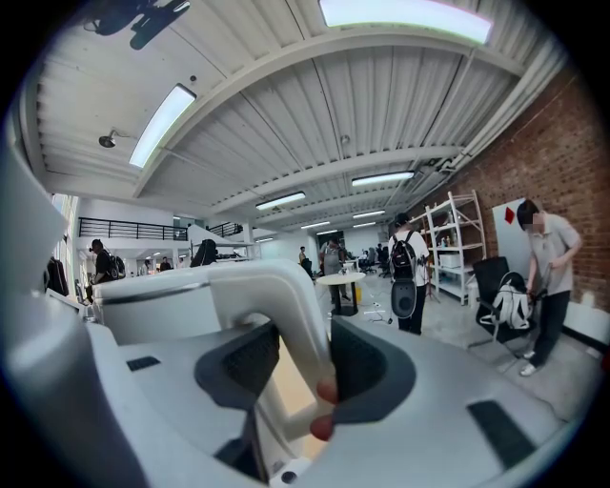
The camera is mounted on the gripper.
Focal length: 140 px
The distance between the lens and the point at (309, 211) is 4.54 m.
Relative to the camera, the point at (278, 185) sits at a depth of 2.74 m.
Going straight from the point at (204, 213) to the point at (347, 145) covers 3.59 m.
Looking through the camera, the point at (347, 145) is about 1.98 m away.
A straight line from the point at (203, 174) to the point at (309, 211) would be 3.13 m long.
